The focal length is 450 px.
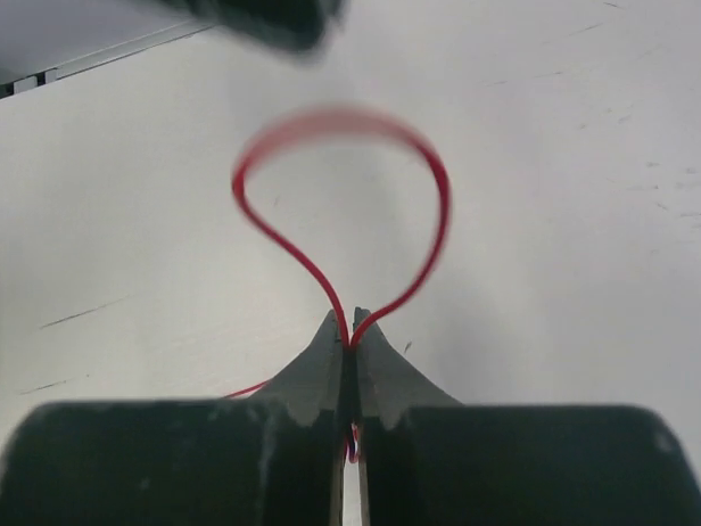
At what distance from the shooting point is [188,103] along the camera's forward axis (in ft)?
1.116

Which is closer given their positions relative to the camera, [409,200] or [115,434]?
[115,434]

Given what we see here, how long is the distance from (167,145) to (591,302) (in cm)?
30.5

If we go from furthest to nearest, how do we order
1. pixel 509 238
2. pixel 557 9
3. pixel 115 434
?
1. pixel 557 9
2. pixel 509 238
3. pixel 115 434

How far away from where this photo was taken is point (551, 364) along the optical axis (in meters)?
0.245

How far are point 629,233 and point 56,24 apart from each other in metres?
0.483

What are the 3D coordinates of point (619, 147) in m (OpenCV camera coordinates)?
(0.173, -0.074, 0.281)

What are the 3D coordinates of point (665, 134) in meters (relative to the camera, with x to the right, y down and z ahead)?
(0.201, -0.082, 0.280)

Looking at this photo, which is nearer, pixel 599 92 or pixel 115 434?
pixel 115 434

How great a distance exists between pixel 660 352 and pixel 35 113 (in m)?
0.472

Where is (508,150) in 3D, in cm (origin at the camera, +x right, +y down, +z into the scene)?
(10.4, -7.4, 29.1)

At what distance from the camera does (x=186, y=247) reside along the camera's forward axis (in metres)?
0.300

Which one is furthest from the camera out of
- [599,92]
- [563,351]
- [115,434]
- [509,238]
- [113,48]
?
[113,48]

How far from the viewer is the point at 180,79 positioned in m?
0.349

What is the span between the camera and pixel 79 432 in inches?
1.28

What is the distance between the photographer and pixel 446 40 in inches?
12.88

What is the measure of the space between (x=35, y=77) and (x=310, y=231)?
0.317 m

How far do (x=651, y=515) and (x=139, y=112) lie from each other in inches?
15.29

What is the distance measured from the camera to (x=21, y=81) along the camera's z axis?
39.9 centimetres

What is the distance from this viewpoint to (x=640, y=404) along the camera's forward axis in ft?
0.765

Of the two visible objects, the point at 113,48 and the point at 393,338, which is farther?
the point at 113,48

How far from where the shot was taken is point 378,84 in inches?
12.69

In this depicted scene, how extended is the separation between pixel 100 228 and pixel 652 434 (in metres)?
0.347
